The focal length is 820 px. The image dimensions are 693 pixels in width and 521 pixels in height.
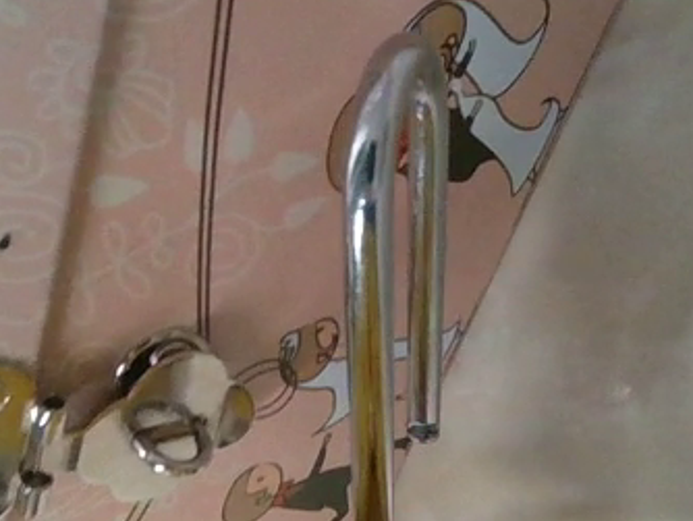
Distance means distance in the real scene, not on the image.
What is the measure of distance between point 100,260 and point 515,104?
0.059 metres

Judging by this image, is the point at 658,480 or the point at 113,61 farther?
the point at 658,480

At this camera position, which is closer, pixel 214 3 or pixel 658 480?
pixel 214 3

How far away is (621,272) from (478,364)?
0.030 metres

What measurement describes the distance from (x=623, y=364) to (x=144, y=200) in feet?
0.225

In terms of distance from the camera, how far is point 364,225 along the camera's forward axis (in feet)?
0.252

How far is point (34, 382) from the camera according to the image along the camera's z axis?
8.2 cm

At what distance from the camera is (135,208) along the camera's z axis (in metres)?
0.078

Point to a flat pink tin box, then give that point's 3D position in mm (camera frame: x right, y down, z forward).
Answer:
(71, 98), at (-23, -13, 68)

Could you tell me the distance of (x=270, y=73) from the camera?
0.079 metres

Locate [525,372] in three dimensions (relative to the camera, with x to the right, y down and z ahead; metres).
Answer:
(0.027, 0.017, 0.123)

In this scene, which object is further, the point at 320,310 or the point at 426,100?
the point at 320,310

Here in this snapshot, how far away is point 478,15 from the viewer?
9.2cm

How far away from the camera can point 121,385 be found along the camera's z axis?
8.9cm

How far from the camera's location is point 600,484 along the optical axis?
113mm

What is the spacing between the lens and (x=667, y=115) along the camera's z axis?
0.346ft

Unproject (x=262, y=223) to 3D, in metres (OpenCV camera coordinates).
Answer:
(-0.009, -0.004, 0.089)

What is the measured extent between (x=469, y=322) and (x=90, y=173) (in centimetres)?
7.4
